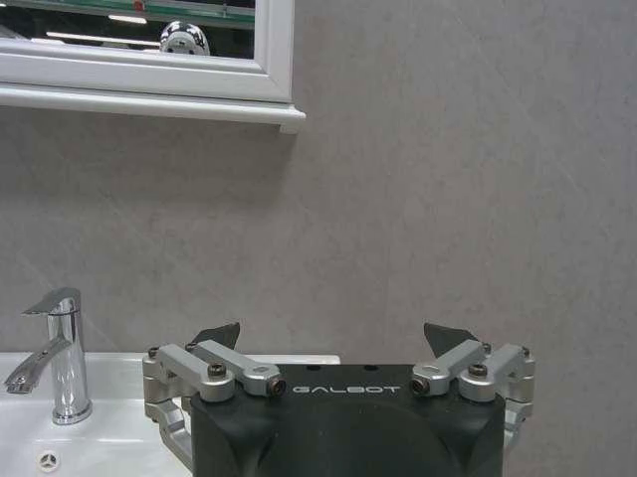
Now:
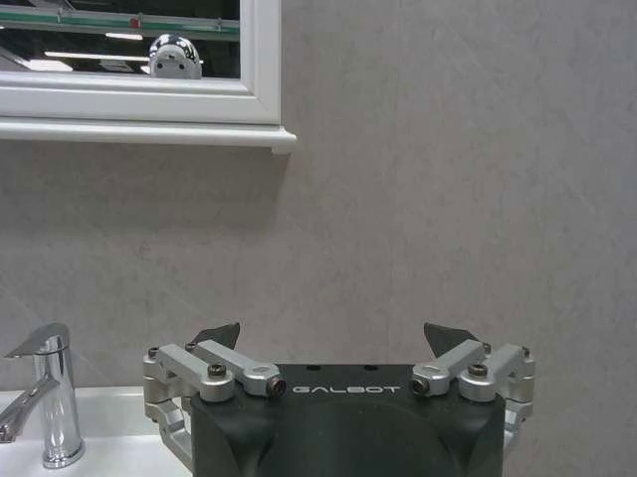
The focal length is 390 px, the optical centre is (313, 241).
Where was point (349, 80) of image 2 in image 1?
[357, 65]
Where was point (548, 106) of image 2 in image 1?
[548, 98]
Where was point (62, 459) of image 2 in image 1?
[71, 416]
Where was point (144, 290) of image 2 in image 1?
[152, 261]
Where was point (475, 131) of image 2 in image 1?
[476, 119]
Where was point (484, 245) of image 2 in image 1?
[480, 231]
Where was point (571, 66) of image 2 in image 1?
[572, 59]
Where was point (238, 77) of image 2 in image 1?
[250, 55]
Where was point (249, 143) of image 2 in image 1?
[260, 120]
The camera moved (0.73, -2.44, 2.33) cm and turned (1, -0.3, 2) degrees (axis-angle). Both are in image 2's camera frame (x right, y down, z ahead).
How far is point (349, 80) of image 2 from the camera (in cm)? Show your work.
In image 1: (357, 65)
Lens distortion: small
Corrected for the turn = (357, 65) rotated by (-1, 0.3, -2) degrees = (353, 72)
Shift in y = 72 - 80 = -8 px, too small to triangulate
Depth by eye ≈ 58.1 cm
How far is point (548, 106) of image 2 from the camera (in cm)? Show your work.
In image 1: (548, 98)
Lens distortion: small
Corrected for the turn = (548, 98) rotated by (-1, 0.3, -2) degrees = (544, 97)
Shift in y = 97 - 106 = -9 px, too small to triangulate
Depth by eye ≈ 62.3 cm
